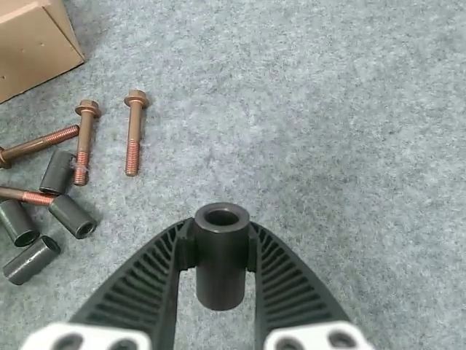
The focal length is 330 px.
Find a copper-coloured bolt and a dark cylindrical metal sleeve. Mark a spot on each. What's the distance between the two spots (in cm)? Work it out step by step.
Copper-coloured bolt: at (136, 100), depth ≈ 28.3 cm
Dark cylindrical metal sleeve: at (227, 288), depth ≈ 12.9 cm
Difference in the image plane ≈ 13.7 cm
Depth difference = 28.3 - 12.9 = 15.4 cm
Total distance = √(difference in the image plane² + depth difference²) = √(13.7² + 15.4²) = 20.6 cm
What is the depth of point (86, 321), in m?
0.078
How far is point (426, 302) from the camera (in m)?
0.211
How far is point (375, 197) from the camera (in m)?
0.242
